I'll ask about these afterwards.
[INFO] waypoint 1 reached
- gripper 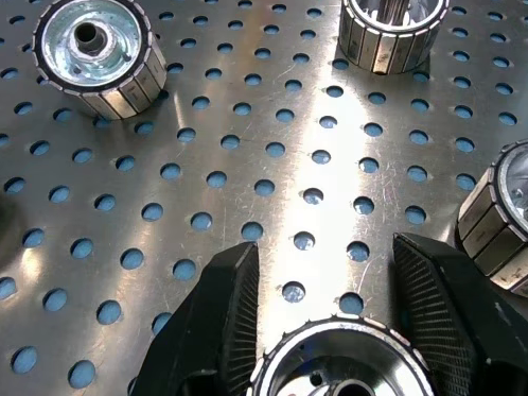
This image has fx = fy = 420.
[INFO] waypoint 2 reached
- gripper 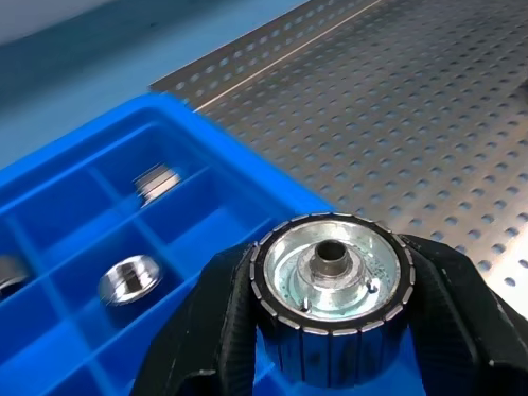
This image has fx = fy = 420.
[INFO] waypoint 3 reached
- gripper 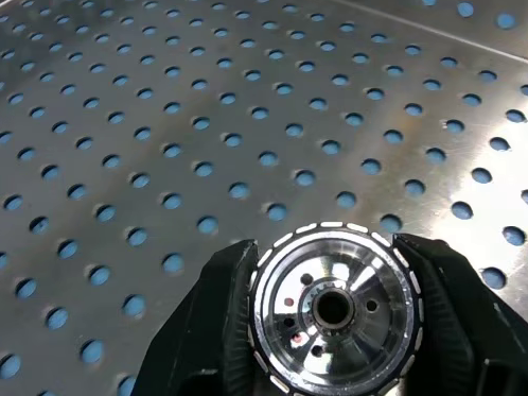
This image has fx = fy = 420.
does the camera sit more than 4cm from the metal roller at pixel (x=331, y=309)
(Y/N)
Y.

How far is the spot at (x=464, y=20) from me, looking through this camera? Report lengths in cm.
17.4cm.

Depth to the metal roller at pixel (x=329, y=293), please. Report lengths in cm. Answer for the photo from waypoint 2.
8.5cm.

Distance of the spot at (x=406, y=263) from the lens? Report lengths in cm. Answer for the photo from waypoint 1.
11.1cm.

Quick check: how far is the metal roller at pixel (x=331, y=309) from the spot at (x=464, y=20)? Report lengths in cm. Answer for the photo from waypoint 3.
14.8cm.

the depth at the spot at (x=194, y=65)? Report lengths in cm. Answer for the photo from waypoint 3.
18.7cm.

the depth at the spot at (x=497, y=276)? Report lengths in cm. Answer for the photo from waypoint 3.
11.6cm.

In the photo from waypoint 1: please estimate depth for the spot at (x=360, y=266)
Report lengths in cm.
11.8cm.

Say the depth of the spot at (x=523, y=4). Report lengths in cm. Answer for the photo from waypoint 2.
42.4cm.

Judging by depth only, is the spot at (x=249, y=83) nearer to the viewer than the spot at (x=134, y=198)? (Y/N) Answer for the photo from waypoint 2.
N.

